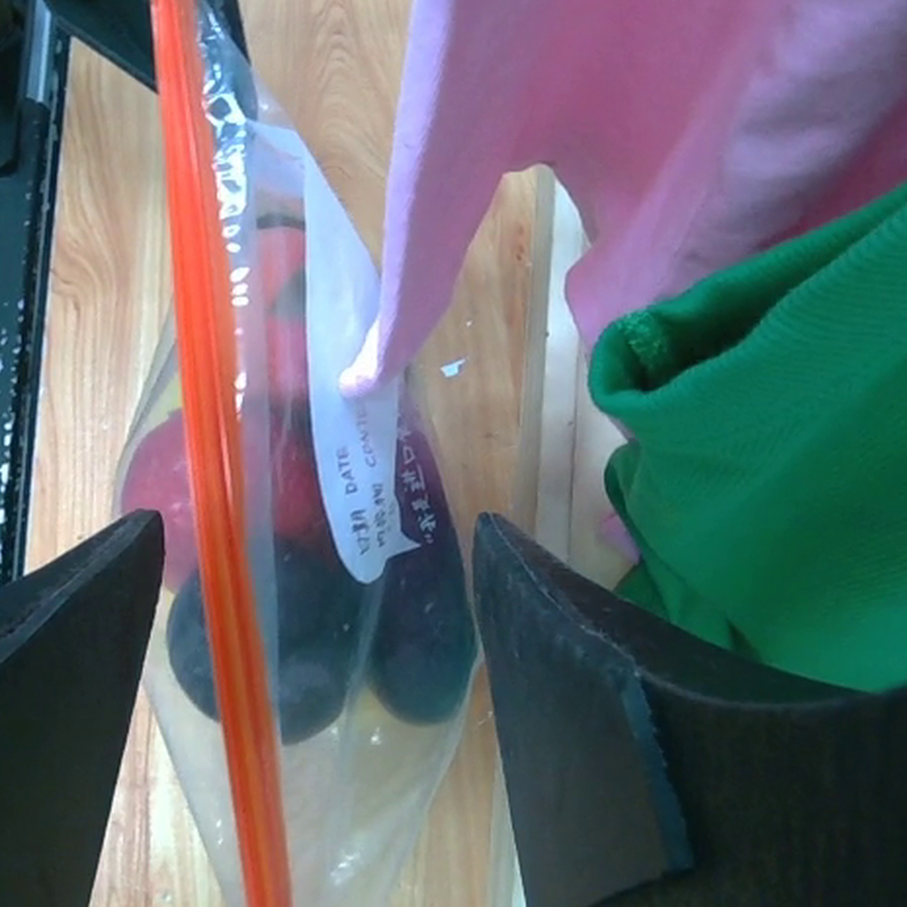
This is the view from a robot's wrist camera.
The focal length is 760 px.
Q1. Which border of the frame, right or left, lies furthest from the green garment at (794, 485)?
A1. left

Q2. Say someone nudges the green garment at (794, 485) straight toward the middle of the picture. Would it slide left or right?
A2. left

